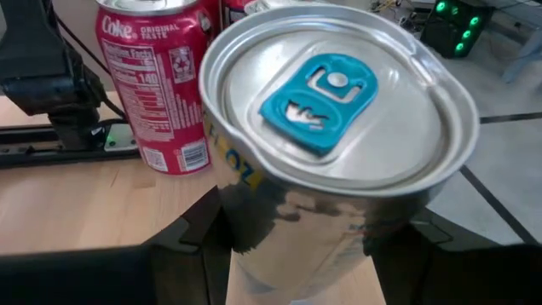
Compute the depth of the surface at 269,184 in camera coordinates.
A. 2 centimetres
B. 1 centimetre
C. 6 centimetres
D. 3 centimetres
C
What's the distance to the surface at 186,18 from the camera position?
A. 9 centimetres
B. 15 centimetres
B
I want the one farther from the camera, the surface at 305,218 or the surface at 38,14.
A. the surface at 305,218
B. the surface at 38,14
B
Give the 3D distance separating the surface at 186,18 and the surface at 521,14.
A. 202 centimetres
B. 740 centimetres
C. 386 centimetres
C
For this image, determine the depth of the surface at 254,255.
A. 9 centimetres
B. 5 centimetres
A
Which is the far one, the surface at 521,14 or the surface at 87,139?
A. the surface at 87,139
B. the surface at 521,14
B
